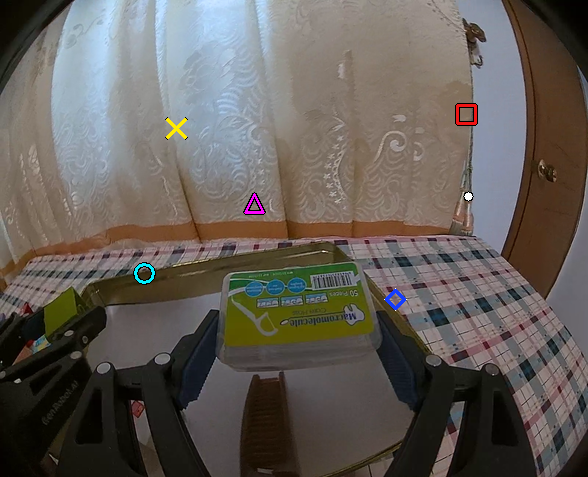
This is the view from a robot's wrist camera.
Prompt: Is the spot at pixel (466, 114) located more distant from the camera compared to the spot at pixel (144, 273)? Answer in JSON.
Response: {"estimate": true}

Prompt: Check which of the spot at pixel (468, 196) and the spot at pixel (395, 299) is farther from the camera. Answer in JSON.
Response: {"estimate": "spot at pixel (468, 196)"}

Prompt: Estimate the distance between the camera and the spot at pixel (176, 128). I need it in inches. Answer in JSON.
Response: {"estimate_in": 9.8}

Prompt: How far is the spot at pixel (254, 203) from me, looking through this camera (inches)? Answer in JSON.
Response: {"estimate_in": 12.5}

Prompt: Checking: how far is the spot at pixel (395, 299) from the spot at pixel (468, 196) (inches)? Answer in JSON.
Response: {"estimate_in": 13.2}

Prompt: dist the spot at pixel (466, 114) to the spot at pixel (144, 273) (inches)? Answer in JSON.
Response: {"estimate_in": 19.5}

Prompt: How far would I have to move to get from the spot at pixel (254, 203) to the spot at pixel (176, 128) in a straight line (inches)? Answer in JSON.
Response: {"estimate_in": 6.5}

